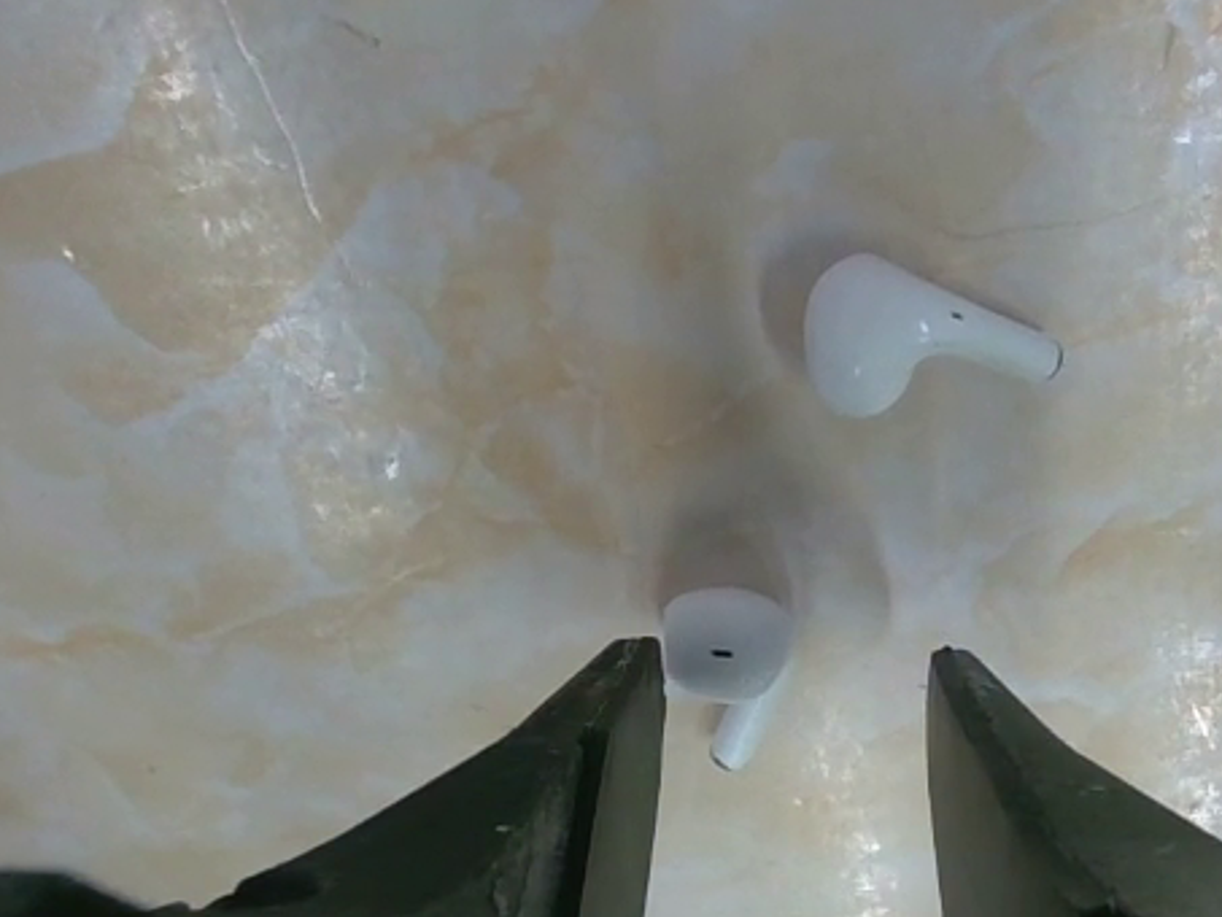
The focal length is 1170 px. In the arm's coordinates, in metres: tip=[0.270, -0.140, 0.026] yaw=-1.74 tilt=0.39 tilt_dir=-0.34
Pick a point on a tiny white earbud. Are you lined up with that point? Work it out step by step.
Tiny white earbud: pixel (729, 624)
Spot straight below the gripper: (779, 635)
Offset right in the picture ≈ -0.007 m
Offset up in the picture ≈ 0.003 m
Picture right, in the arm's axes = (cos(yaw), sin(yaw)) = (cos(-1.74), sin(-1.74)) = (-0.168, -0.986)
Picture up, in the arm's axes = (-sin(yaw), cos(yaw)) = (0.986, -0.168)
Move = offset right × picture right + offset up × picture up = -0.007 × (-0.168, -0.986) + 0.003 × (0.986, -0.168) = (0.004, 0.006) m
Goal = tip + move = (0.270, -0.140) + (0.004, 0.006) = (0.274, -0.134) m
Distance to move = √(0.004² + 0.006²) = 0.007 m
Lined up (within 0.02 m)? 0.007 < 0.02, so yes
